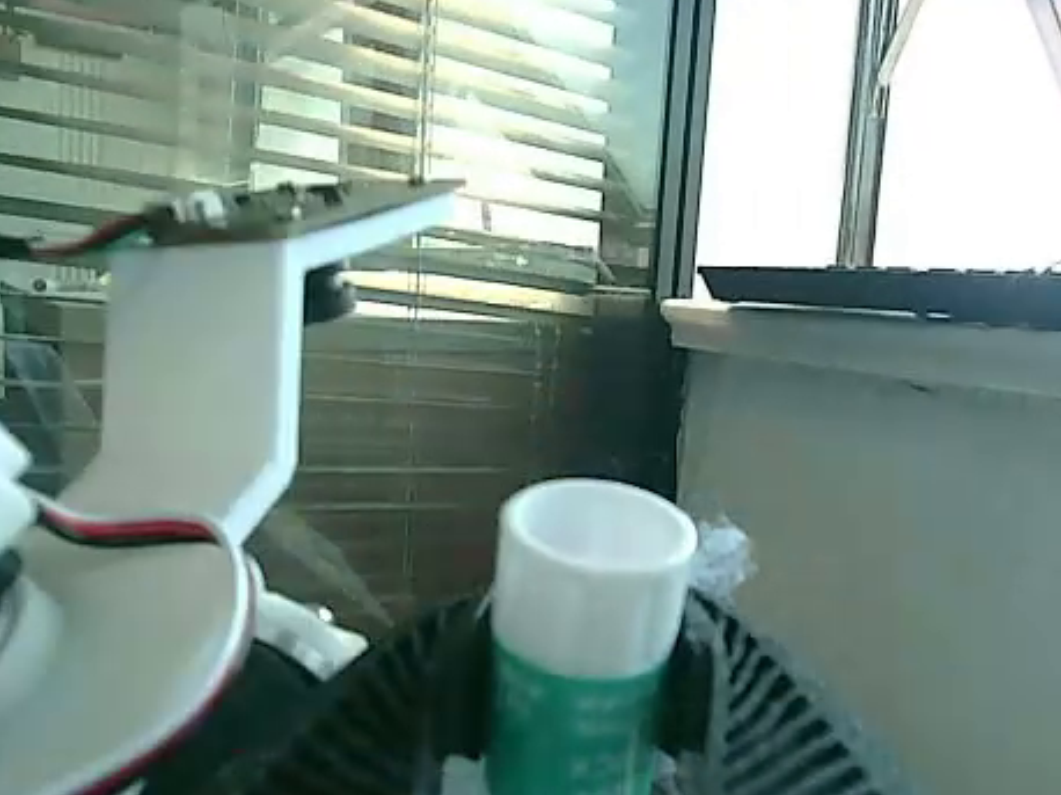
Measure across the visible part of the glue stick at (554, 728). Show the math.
True span ≈ 1.8 cm
Edge pixels: (489, 719), (654, 742)
Span in the image = √((654 - 489)² + (742 - 719)²) = 167 px
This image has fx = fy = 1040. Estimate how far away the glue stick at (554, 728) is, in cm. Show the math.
Depth = focal length · true span / span in the image = 1040 · 1.8 / 167 = 11.2 cm
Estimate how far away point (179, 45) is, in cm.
58.1
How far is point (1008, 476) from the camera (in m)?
0.52
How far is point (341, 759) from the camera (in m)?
0.09
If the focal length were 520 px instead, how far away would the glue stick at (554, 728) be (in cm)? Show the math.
Depth = focal length · true span / span in the image = 520 · 1.8 / 167 = 5.6 cm
